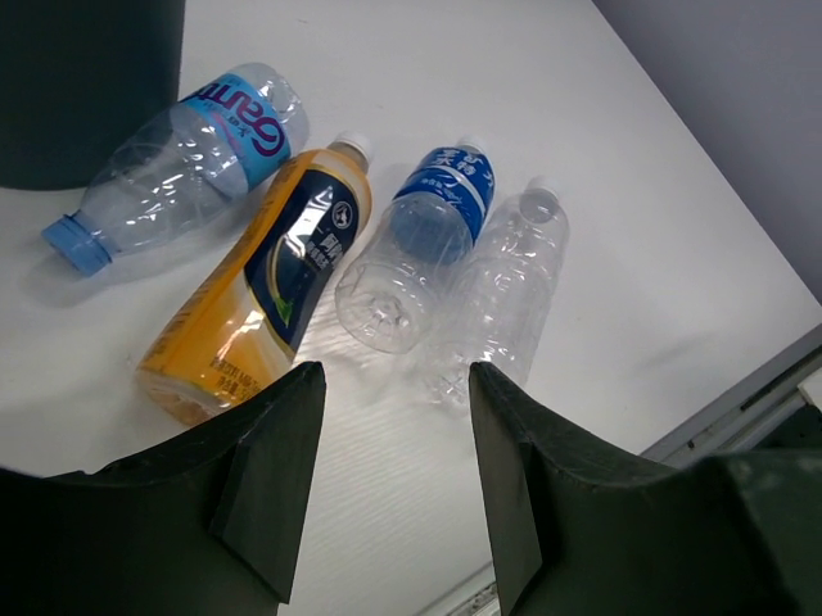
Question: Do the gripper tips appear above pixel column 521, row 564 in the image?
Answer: yes

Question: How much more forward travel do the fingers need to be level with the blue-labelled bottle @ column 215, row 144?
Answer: about 16.9cm

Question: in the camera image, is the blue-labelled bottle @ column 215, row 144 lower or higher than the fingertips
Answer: higher

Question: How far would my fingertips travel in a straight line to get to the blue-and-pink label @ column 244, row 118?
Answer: about 20.9cm

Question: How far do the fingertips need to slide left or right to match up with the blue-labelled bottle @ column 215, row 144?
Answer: 10.5cm to the left

